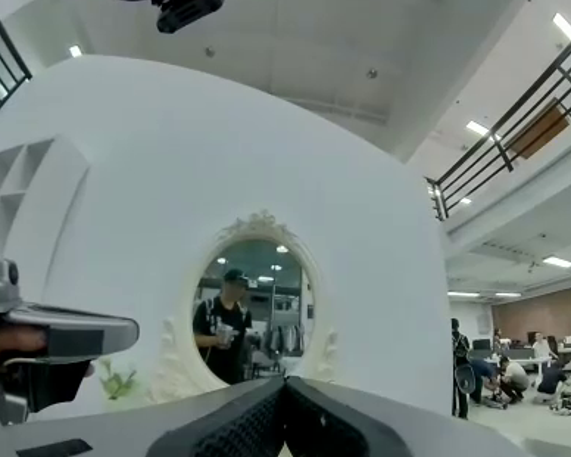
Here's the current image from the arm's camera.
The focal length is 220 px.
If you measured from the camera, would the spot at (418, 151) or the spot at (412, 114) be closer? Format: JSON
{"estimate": "spot at (412, 114)"}

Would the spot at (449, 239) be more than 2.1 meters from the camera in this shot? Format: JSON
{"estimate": true}

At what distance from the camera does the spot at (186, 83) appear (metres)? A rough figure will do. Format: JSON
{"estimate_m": 1.3}

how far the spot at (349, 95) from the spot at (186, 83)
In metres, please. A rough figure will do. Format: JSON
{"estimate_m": 4.1}

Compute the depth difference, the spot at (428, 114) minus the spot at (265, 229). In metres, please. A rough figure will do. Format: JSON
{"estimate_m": 2.8}

